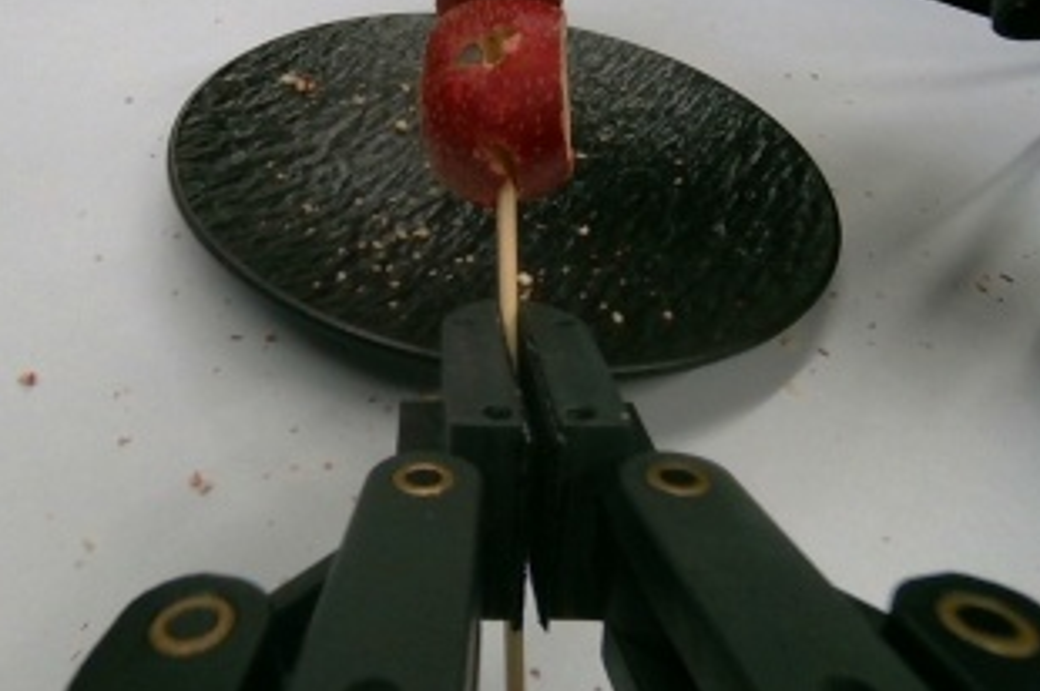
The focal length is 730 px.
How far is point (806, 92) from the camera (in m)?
0.339
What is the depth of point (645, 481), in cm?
7.0
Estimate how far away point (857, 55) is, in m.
0.378
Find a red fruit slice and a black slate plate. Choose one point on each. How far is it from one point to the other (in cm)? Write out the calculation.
Red fruit slice: at (494, 98), depth: about 10.0 cm
Black slate plate: at (682, 246), depth: about 22.1 cm
Gap across the image: about 6.8 cm
Depth gap = 22.1 - 10.0 = 12.1 cm
Total distance = sqrt(gap across the image^2 + depth gap^2) = sqrt(6.8^2 + 12.1^2) = 13.9 cm
